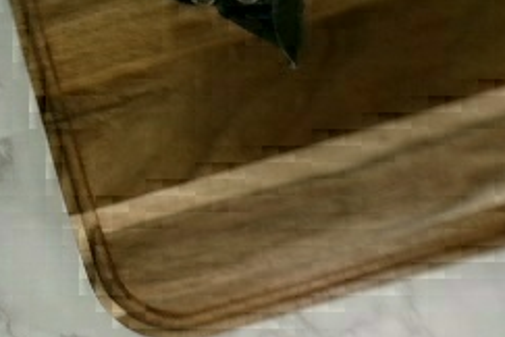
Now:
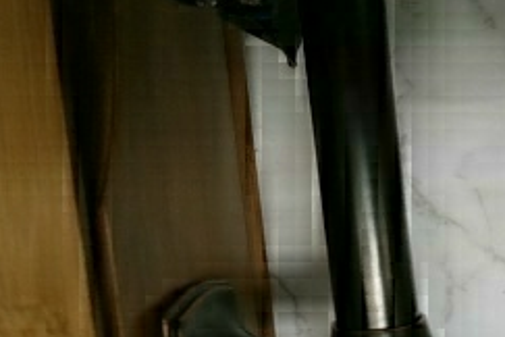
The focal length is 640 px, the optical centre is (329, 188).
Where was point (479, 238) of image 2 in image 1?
out of view
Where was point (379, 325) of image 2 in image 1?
out of view
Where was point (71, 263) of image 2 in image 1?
out of view
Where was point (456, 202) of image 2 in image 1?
out of view
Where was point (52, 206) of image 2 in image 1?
out of view
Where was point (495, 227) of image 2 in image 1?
out of view
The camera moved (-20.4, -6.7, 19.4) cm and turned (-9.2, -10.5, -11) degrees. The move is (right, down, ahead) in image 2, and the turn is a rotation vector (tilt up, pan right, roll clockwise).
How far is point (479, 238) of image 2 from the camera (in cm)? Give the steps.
Match in image 1: out of view, so can't triangulate
Depth ~ 23.5 cm
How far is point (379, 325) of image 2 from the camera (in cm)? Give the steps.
Match in image 1: out of view, so can't triangulate
Depth ~ 15.6 cm
